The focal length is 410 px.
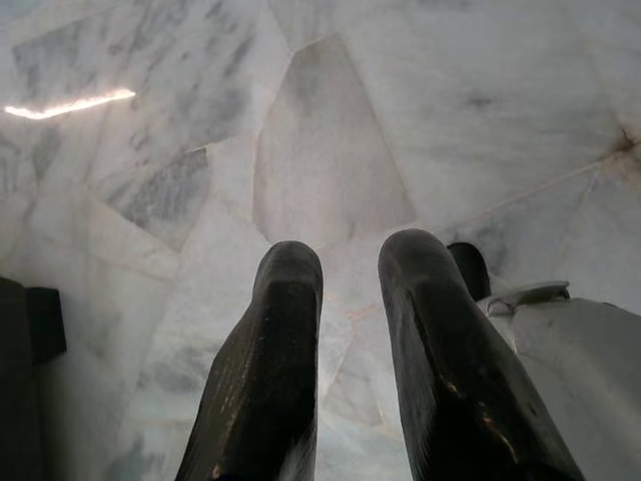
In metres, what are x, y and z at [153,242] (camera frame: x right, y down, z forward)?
(-0.310, 0.002, 0.762)

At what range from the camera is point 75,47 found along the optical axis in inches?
32.16

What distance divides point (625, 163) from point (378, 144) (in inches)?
14.25

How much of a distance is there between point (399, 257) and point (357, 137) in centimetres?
61.1

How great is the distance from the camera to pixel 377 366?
2.114 feet

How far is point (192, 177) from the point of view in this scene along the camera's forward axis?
74.2cm

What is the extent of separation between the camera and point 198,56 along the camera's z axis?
2.442 ft

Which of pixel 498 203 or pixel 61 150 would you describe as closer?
pixel 498 203

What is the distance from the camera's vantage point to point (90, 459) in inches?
31.89

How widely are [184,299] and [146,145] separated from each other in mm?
296

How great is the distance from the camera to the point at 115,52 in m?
0.792

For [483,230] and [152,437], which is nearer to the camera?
[483,230]

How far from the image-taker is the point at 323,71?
69.0cm

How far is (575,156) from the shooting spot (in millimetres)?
605

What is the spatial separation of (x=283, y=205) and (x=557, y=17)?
51.3 centimetres

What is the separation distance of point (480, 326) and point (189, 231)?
72.6cm

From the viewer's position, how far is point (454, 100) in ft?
2.105

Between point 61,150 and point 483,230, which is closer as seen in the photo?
point 483,230

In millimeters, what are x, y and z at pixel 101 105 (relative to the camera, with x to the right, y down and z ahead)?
(-427, -263, 797)

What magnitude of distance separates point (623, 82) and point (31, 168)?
1.068 metres

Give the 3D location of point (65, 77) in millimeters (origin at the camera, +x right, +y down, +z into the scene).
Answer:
(-511, -327, 821)
